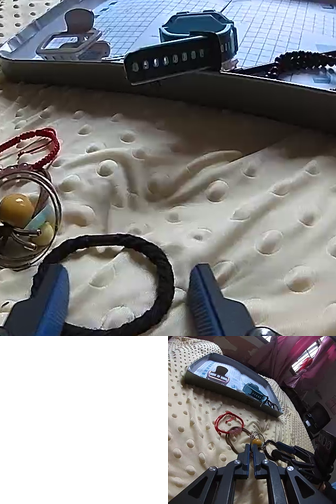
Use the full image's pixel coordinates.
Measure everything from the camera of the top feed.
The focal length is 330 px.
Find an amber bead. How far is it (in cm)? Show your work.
Location: (16, 209)
Edges: (9, 225), (22, 194)
Apparent span = sqrt((22 - 9)^2 + (225 - 194)^2) = 34 px
True span ≈ 1.6 cm
Depth = focal length * true span / apparent span = 330 * 1.6 / 34 = 15.5 cm
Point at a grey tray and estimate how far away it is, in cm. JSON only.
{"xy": [256, 97], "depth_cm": 17.2}
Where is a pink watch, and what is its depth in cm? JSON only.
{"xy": [69, 46], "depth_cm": 25.7}
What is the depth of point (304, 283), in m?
0.105
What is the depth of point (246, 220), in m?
0.132
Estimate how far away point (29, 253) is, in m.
0.144
